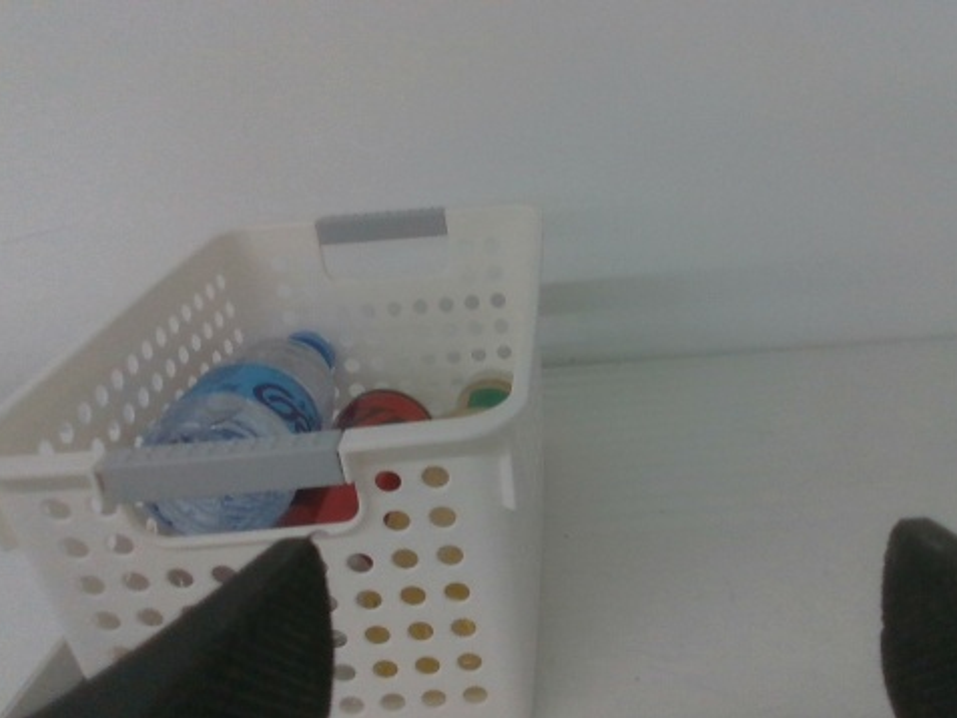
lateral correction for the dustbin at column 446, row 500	Left
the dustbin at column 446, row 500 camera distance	27.2 centimetres
